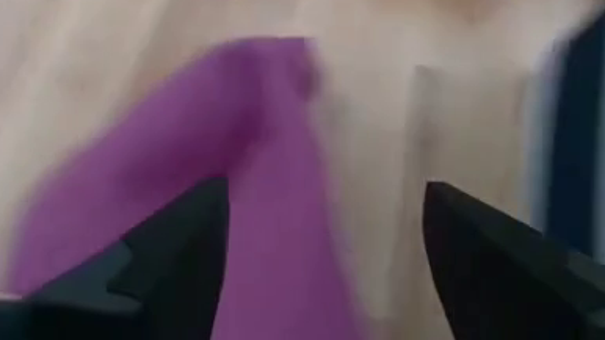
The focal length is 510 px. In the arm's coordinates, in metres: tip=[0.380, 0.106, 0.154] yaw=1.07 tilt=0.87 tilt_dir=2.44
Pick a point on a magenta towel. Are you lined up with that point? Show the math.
Magenta towel: at (221, 124)
Spot straight below the gripper: (226, 294)
Gap right in the picture ≈ -0.009 m
Gap up in the picture ≈ 0.084 m
Picture right, in the arm's axes = (cos(yaw), sin(yaw)) = (cos(1.07), sin(1.07)) = (0.480, 0.877)
Picture up, in the arm's axes = (-sin(yaw), cos(yaw)) = (-0.877, 0.480)
Move = gap right * picture right + gap up * picture up = -0.009 * (0.480, 0.877) + 0.084 * (-0.877, 0.480) = (-0.078, 0.032) m
Goal = tip + move = (0.380, 0.106) + (-0.078, 0.032) = (0.302, 0.138) m
Distance to move = sqrt((-0.078)^2 + 0.032^2) = 0.084 m
Lined up (within 0.02 m)? 0.084 >= 0.02, so no
